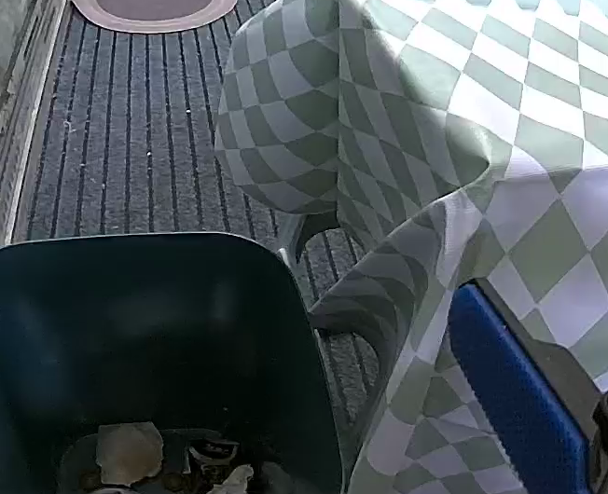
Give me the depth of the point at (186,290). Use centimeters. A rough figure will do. 40 cm
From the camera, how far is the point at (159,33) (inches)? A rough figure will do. 42 in
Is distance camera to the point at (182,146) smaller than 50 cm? no
